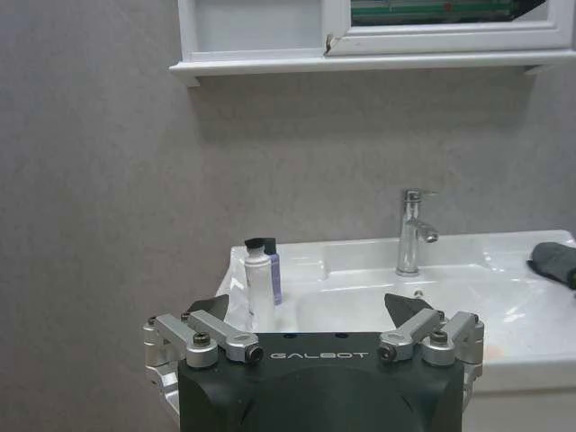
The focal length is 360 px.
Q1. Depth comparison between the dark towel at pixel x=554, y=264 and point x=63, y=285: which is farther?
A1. point x=63, y=285

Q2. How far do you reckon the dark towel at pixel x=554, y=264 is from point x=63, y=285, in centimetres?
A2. 109.1

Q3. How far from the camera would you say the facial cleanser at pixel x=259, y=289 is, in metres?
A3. 0.514

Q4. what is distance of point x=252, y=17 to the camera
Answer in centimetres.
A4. 75.3

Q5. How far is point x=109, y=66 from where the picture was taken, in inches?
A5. 29.9

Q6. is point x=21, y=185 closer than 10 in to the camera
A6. no

